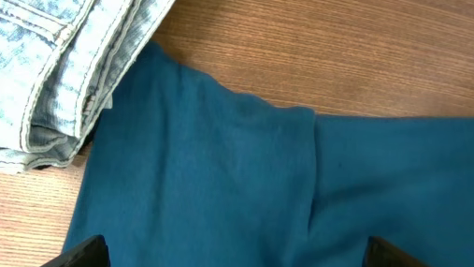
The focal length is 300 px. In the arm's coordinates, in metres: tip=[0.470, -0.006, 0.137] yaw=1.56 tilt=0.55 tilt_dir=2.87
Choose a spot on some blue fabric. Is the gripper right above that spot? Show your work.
Blue fabric: pixel (241, 192)
Where the gripper would land: (207, 199)
Error right in the picture ≈ 0.028 m
Error up in the picture ≈ 0.005 m
Picture right, in the arm's axes = (cos(yaw), sin(yaw)) = (cos(1.56), sin(1.56)) = (0.011, 1.000)
Picture up, in the arm's axes = (-sin(yaw), cos(yaw)) = (-1.000, 0.011)
Move = error right × picture right + error up × picture up = 0.028 × (0.011, 1.000) + 0.005 × (-1.000, 0.011) = (-0.005, 0.028) m
Target = tip + move = (0.470, -0.006) + (-0.005, 0.028) = (0.465, 0.022) m
Length of the move = √((-0.005)² + 0.028²) = 0.028 m
Lined up (within 0.02 m)? 0.028 ≥ 0.02, so no
